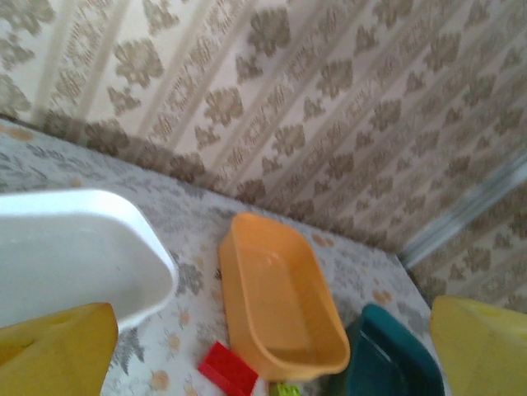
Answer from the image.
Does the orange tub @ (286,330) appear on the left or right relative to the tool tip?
right

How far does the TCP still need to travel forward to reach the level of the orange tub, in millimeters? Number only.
269

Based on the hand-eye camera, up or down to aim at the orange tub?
down

